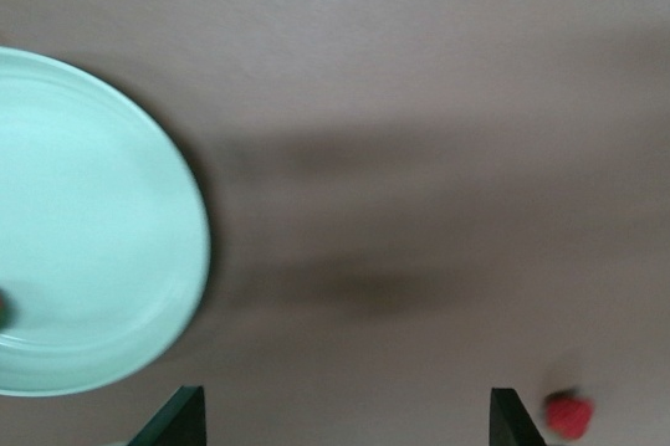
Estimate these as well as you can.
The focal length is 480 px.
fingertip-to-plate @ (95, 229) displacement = 0.158 m left, then 0.043 m up, then 0.123 m forward.
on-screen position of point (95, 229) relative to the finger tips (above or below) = Above.
